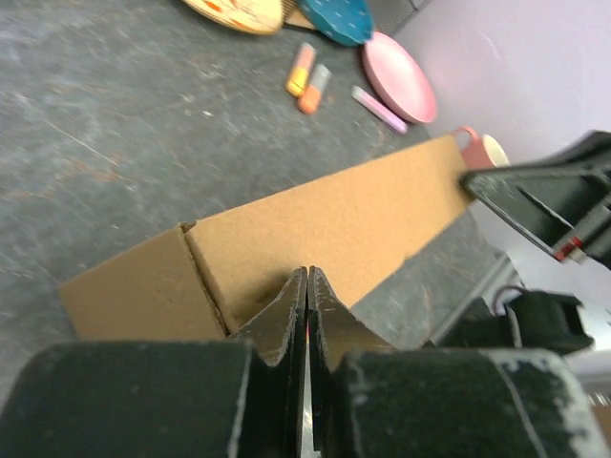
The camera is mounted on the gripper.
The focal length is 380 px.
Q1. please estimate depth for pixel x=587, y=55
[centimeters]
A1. 61 cm

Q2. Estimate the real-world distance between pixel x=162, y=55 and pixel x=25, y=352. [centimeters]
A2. 30 cm

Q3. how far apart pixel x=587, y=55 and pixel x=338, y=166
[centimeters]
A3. 47 cm

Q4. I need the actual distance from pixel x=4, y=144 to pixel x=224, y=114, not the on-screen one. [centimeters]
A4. 20 cm

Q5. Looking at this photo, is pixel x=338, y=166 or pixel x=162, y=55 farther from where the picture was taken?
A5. pixel x=338, y=166

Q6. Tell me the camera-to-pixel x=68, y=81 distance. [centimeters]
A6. 31 cm

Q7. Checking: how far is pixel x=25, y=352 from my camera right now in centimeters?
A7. 23 cm

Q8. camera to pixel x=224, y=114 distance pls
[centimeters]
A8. 41 cm

